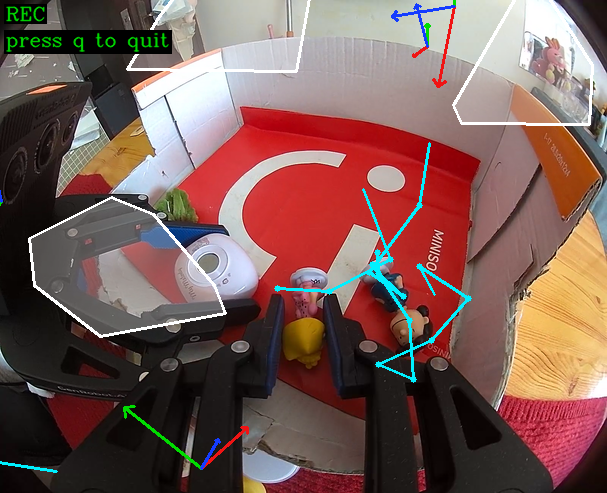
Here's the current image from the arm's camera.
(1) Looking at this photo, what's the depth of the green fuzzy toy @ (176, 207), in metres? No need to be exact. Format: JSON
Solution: {"value_m": 0.16}
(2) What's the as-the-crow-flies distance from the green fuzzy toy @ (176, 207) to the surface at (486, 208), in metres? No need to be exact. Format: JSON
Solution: {"value_m": 0.23}
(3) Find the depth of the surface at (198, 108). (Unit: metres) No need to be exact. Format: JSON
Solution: {"value_m": 0.19}
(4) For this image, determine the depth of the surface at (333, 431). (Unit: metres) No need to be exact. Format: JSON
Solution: {"value_m": 0.08}
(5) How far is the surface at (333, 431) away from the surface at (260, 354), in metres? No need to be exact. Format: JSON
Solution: {"value_m": 0.06}
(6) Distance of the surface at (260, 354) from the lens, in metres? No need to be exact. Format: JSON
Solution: {"value_m": 0.08}
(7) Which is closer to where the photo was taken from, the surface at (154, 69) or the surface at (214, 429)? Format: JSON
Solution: {"value": "surface at (214, 429)"}
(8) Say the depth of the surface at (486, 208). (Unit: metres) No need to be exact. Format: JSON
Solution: {"value_m": 0.13}
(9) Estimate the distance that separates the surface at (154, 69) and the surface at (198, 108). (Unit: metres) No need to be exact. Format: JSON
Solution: {"value_m": 0.80}
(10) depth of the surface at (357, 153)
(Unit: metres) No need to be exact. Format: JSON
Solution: {"value_m": 0.20}
